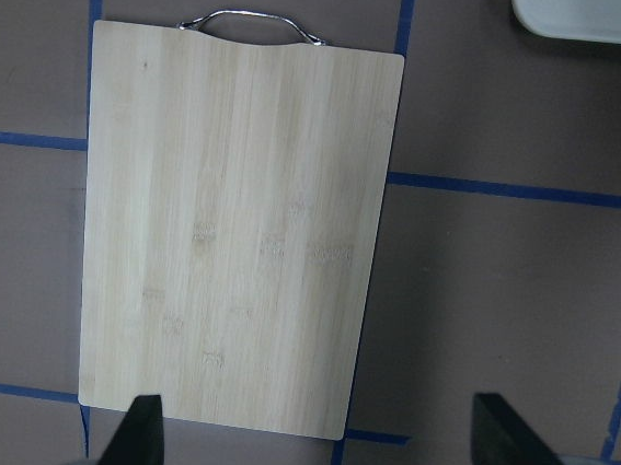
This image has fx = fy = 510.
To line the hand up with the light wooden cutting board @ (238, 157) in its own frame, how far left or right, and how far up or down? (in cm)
Left: 4.3 centimeters; up: 8.4 centimeters
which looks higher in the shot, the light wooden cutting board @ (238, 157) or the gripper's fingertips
The light wooden cutting board @ (238, 157)
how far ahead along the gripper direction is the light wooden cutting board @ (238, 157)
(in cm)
26.1 centimeters
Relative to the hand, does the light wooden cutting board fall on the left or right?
Left
